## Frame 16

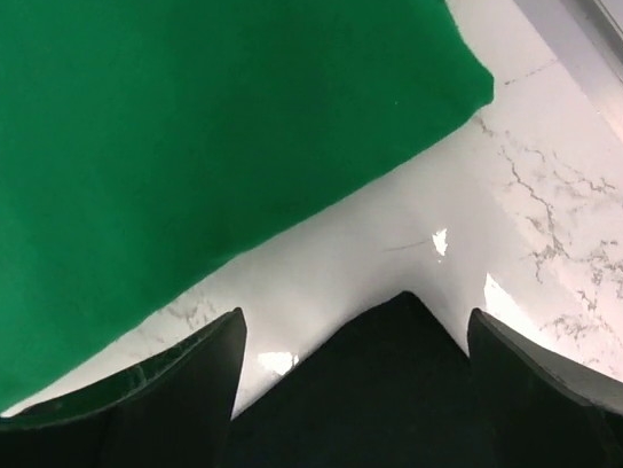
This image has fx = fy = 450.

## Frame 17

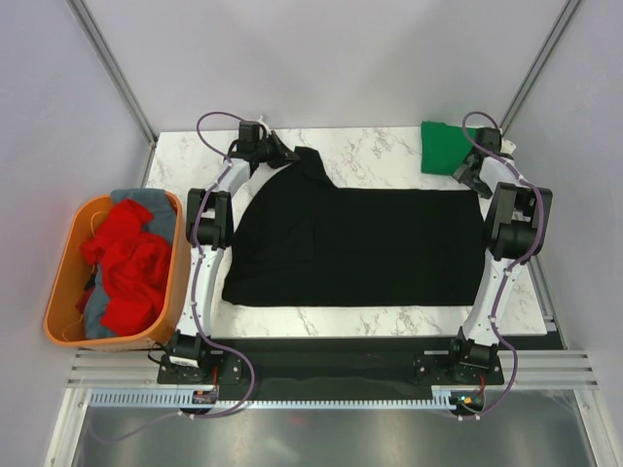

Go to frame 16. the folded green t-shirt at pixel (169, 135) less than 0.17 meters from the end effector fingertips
Yep.

